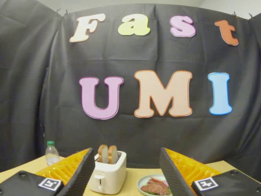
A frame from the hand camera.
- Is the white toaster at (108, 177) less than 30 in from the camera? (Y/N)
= Y
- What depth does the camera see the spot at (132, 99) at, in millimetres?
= 811
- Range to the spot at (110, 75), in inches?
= 33.3
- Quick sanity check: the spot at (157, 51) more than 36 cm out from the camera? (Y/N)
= Y
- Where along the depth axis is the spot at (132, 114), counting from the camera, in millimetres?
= 802
